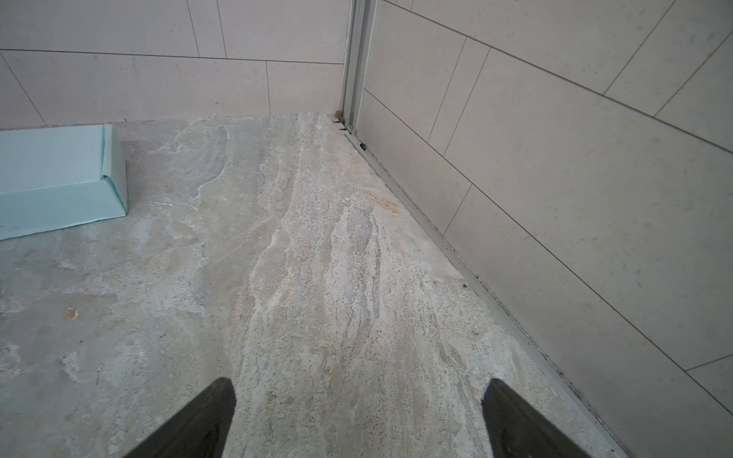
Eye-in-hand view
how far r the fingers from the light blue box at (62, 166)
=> approx. 33.7 centimeters
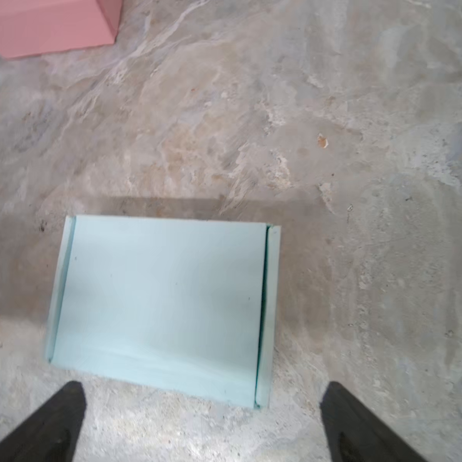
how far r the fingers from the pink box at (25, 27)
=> approx. 36.3 centimeters
